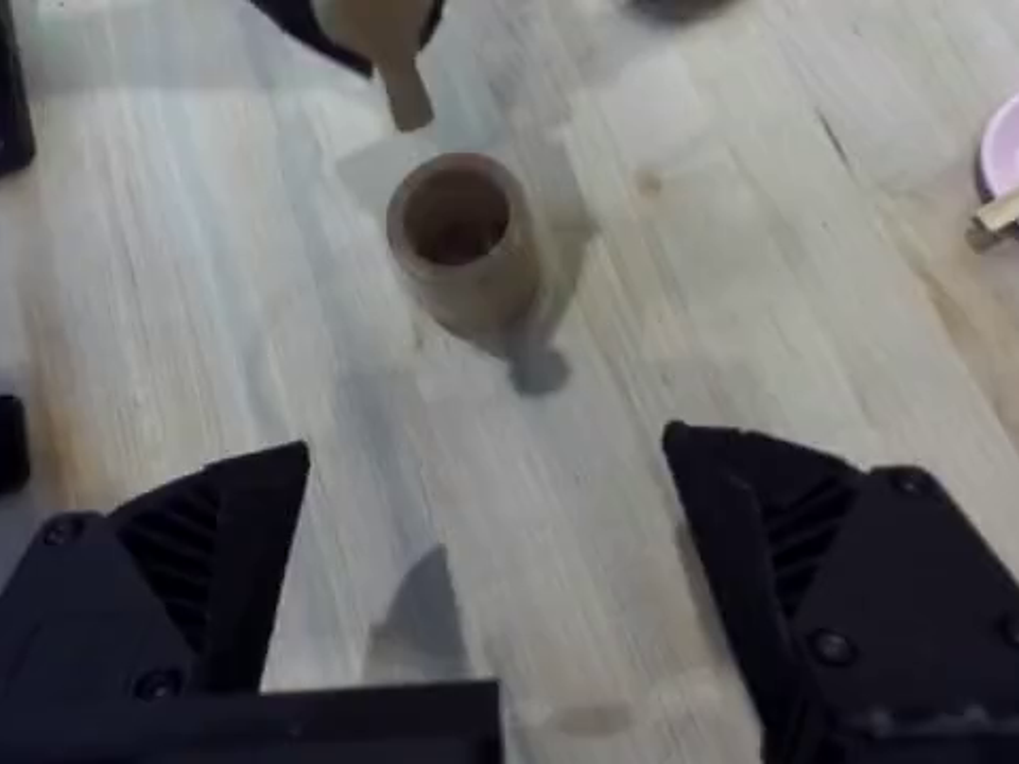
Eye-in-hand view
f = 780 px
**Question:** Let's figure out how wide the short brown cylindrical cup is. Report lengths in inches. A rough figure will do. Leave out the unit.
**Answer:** 2

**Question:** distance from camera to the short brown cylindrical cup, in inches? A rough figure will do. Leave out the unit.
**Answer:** 14

